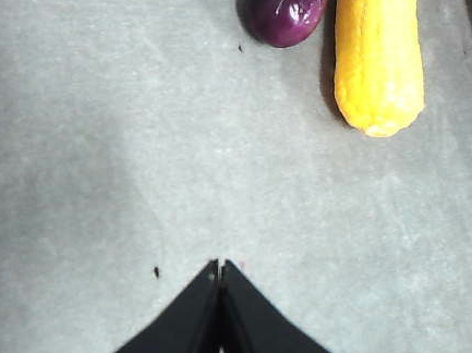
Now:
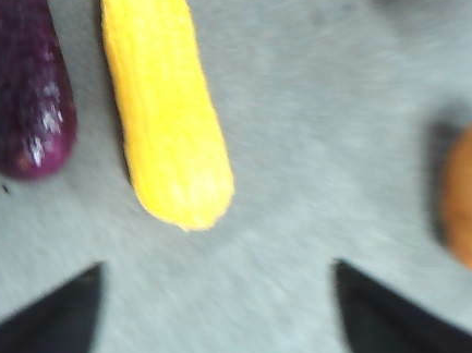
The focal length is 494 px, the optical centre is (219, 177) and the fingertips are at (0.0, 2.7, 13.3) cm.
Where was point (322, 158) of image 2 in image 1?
[454, 150]
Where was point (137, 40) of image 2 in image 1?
out of view
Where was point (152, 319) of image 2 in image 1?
[313, 208]
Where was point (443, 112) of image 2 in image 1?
out of view
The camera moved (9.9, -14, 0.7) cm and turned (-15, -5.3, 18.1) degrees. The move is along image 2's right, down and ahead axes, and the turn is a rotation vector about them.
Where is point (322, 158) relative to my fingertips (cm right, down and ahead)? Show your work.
Same point in image 1: (454, 150)
Lens distortion: small
With the camera's turn undone = (454, 150) rotated by (15, 5.3, -18.1) degrees = (487, -79)
Shift in y = -79 - 158 = -237 px
Pixels from centre = -79 - 177 = -256 px
Depth = (focal length × move down - pixels from centre × move ahead) / shift = (494 × (-14) - (-256) × 0.7) / (-237) = (-6916 - (-179.2)) / (-237) = -6736.8 / (-237) = 28.4 cm
Right of the camera = (x - centre x) × depth / focal length = (322 - 219) × 28.4 / 494 = 5.9 cm
Down from the camera = (y - centre y) × depth / focal length = (158 - 177) × 28.4 / 494 = -1.1 cm
Offset = (right, down, depth) - fingertips = (5.9, -1.1, 28.4) - (0.0, 2.7, 13.3) = (5.9, -3.8, 15.1) cm
Would the fingertips close on that exact spot? no
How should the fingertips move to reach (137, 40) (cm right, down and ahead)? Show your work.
Same point in image 1: out of view, so can't triangulate
Estimated depth ≈ 22.3 cm
Right of the camera = (x - centre x) × depth / focal length = (137 - 219) × 22.3 / 494 = -3.7 cm
Down from the camera = (y - centre y) × depth / focal length = (40 - 177) × 22.3 / 494 = -6.2 cm
Offset = (right, down, depth) - fingertips = (-3.7, -6.2, 22.3) - (0.0, 2.7, 13.3) = (-3.7, -8.9, 9.0) cm
Would the fingertips close on that exact spot? no
